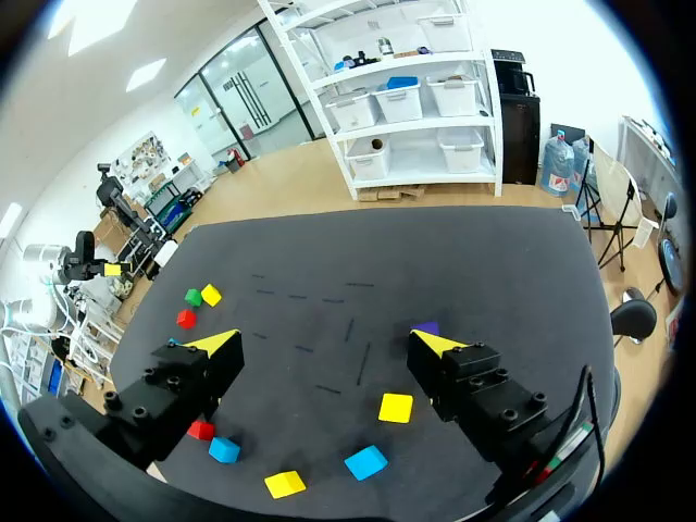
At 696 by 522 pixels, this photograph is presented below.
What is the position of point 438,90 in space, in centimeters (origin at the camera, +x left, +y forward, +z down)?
(-58.2, 94.0, -90.6)

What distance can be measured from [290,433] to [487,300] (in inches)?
12.00

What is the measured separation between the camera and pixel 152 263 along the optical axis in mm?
2397

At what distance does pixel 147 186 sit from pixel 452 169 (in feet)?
15.237

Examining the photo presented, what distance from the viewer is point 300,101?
282.2cm

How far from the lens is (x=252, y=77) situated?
2.636m

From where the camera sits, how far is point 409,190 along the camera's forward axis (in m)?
1.530

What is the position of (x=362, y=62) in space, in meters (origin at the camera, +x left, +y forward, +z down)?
(-0.189, 1.111, -1.255)

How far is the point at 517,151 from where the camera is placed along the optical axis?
3.445ft

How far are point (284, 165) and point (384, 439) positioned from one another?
10.783ft

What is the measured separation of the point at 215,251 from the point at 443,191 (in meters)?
1.476

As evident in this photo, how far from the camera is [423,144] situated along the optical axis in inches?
63.07

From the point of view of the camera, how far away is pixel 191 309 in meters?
0.465

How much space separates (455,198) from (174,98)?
16.858ft

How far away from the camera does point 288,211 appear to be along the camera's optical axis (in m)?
2.099

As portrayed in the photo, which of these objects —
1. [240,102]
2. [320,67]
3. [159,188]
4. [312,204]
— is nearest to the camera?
[312,204]

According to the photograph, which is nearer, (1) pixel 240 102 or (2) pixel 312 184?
(2) pixel 312 184

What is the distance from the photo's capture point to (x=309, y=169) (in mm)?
2614

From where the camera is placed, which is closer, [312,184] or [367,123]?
[367,123]

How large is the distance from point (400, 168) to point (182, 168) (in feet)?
13.768

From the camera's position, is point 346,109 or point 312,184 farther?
point 312,184

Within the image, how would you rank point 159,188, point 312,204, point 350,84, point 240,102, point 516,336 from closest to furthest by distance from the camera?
point 516,336, point 350,84, point 312,204, point 240,102, point 159,188

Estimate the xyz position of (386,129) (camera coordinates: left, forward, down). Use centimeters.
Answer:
(-32.2, 123.6, -75.7)
